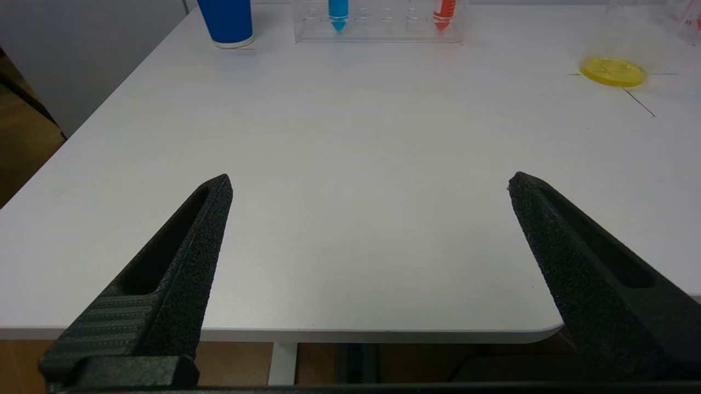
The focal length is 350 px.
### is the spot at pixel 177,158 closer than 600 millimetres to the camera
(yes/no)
Yes

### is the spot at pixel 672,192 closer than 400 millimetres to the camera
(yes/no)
Yes

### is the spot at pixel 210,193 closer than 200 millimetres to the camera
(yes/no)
Yes

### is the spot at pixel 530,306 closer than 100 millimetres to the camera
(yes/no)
No

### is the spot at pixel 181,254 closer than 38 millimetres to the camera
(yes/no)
No

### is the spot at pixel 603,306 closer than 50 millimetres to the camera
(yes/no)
No

